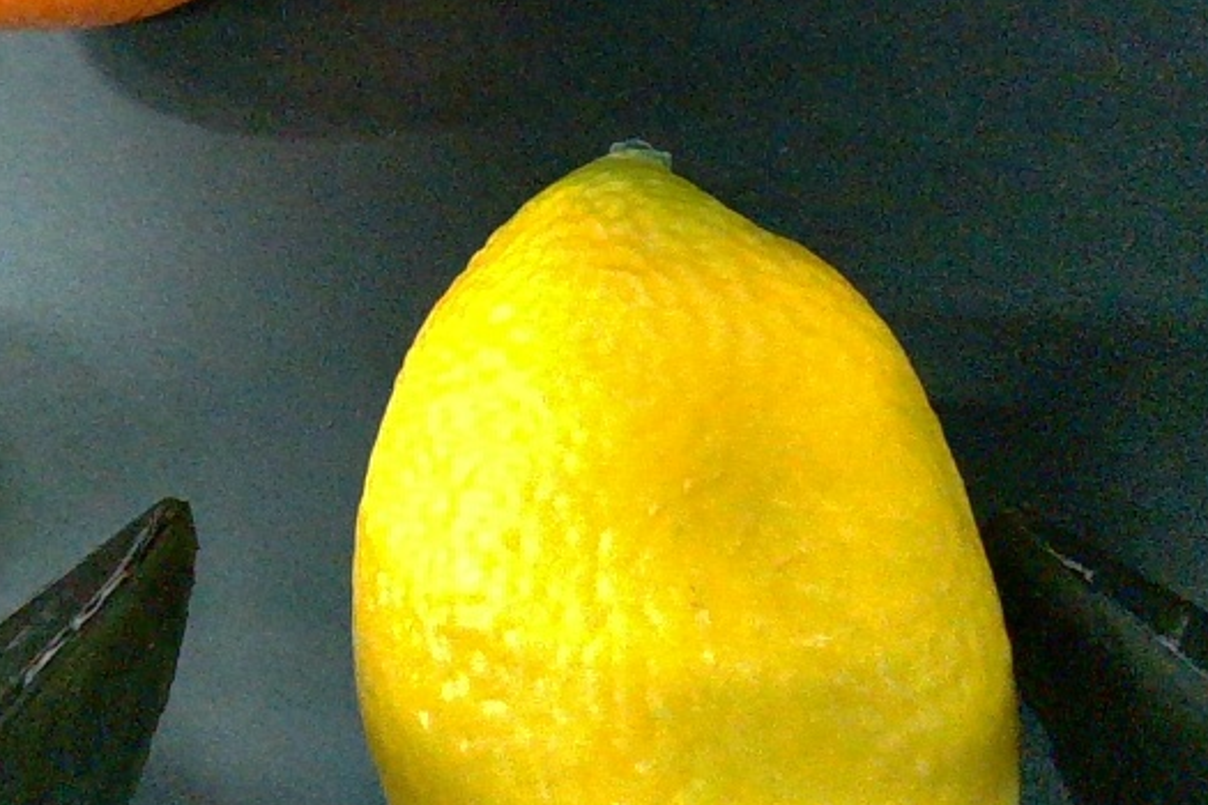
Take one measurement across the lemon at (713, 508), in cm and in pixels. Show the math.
Actual size ≈ 5.3 cm
Endpoints: (360, 508), (969, 508)
Apparent size = 969 - 360 = 609 px
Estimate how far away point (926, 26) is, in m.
0.13
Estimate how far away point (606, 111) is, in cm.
13.6
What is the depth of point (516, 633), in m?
0.07
